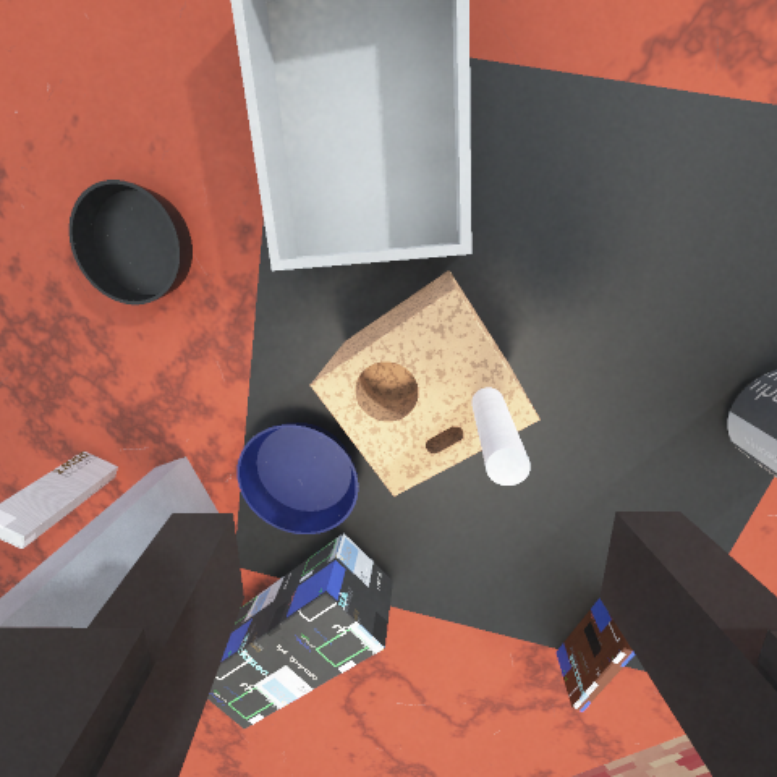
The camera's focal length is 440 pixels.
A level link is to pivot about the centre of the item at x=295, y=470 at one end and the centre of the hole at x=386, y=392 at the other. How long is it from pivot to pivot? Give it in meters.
0.100
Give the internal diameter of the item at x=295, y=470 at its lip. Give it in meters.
0.071
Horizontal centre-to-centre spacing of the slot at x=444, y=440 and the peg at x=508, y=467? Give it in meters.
0.023
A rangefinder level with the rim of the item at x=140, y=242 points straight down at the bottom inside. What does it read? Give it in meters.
0.014
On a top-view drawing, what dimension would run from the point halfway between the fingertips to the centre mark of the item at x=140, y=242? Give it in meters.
0.173
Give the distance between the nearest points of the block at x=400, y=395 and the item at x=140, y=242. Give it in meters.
0.094
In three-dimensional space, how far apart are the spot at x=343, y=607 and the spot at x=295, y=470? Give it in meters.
0.084
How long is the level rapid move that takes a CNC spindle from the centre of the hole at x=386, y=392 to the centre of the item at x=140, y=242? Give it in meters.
0.154
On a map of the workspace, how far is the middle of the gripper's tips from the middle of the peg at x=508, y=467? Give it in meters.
0.025
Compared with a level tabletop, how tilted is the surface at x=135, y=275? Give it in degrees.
0
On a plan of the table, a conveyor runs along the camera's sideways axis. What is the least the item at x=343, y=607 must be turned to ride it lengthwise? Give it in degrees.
43
